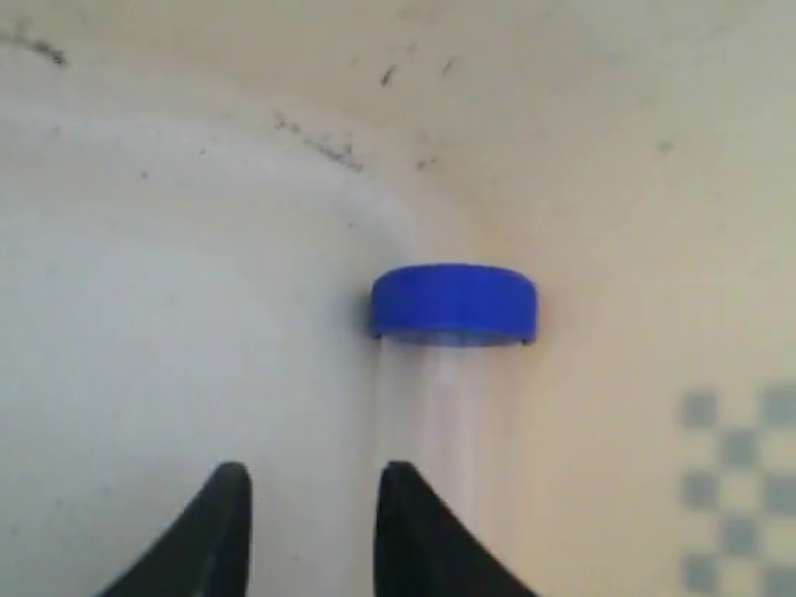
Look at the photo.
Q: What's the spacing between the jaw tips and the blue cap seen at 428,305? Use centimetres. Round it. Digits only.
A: 5
